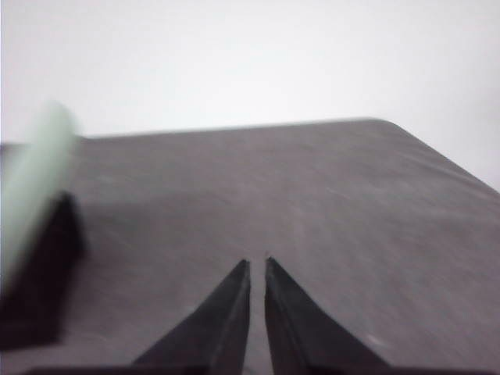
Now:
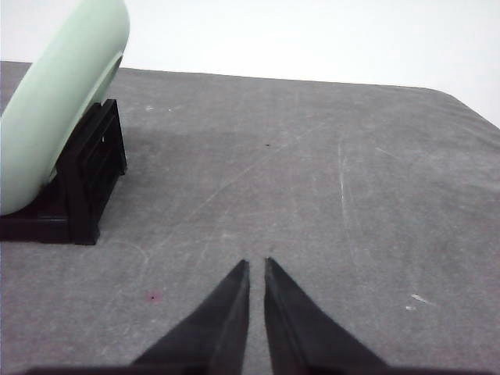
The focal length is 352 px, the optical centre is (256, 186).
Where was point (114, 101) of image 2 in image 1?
[66, 191]
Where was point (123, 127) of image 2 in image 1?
[81, 206]
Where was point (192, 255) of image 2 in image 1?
hidden
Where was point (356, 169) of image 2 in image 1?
[310, 214]
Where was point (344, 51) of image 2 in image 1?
[287, 96]
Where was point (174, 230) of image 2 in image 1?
[138, 311]
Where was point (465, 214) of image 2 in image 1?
[411, 246]
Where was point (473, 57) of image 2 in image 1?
[405, 85]
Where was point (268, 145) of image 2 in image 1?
[227, 201]
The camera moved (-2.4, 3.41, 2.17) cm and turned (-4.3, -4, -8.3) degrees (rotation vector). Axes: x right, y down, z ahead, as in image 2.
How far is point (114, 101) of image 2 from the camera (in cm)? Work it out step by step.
In image 1: (66, 191)
Lens distortion: small
Without the rotation = (66, 191) rotated by (4.3, 4, 8.3) degrees = (99, 140)
Shift in y = 140 − 101 = 39 px
Pixels from centre = 140 − 186 = -46 px
Depth = (focal length × move down − pixels from centre × move ahead) ÷ shift = (352 × 3.41 − (-46) × 2.17) ÷ 39 = (1200.32 − (-99.82)) ÷ 39 = 1300.14 ÷ 39 = 33.3 cm
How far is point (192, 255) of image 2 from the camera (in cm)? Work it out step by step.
In image 1: hidden, so can't triangulate
Depth ≈ 28.2 cm
